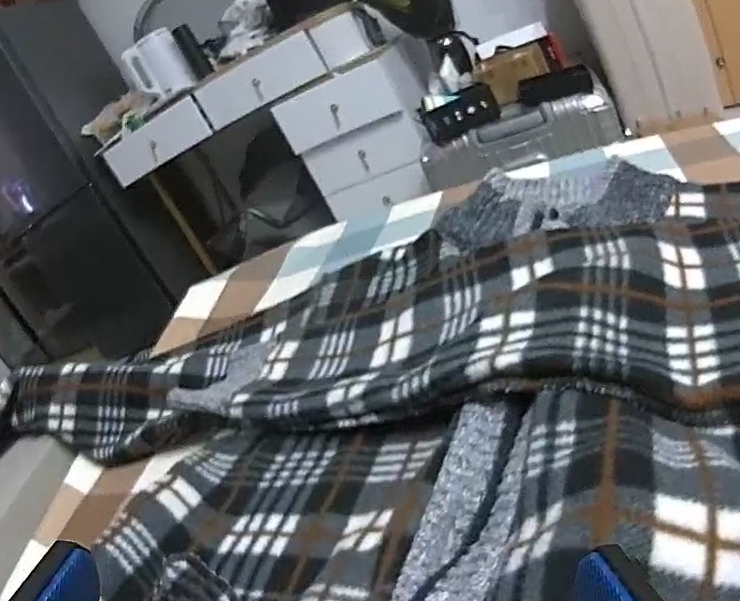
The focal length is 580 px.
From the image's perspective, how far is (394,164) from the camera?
5.141ft

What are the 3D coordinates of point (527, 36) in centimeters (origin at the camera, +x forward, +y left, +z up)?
(146.8, -44.3, 75.2)

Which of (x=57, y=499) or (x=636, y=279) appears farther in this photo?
(x=57, y=499)

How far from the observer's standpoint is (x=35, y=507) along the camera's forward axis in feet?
1.343

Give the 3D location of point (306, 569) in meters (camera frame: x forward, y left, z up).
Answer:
(0.252, 0.029, -0.127)

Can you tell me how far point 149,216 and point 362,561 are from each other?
1893 millimetres

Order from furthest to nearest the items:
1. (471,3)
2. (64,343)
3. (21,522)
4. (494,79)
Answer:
(64,343), (471,3), (494,79), (21,522)

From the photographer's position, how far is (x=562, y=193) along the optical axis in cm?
46.3

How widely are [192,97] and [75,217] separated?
0.687 metres

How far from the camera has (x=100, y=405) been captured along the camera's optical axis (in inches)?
17.82

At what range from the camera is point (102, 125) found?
172.2 cm

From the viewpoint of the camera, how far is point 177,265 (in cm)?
199.7

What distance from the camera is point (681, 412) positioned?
0.730ft

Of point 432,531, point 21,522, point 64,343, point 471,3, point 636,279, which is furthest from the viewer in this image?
point 64,343

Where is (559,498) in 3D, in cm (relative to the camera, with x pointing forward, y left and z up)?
(18.9, -6.8, -6.9)

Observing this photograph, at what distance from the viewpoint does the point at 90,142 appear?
1.775 m

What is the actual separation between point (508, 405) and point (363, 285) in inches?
9.24

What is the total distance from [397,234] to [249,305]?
6.78 inches

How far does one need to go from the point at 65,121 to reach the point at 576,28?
5.566 feet

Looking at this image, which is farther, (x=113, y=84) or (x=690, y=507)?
(x=113, y=84)

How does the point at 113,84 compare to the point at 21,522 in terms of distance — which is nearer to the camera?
the point at 21,522

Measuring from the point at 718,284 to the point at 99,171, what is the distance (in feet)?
6.302

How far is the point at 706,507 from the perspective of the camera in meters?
0.160
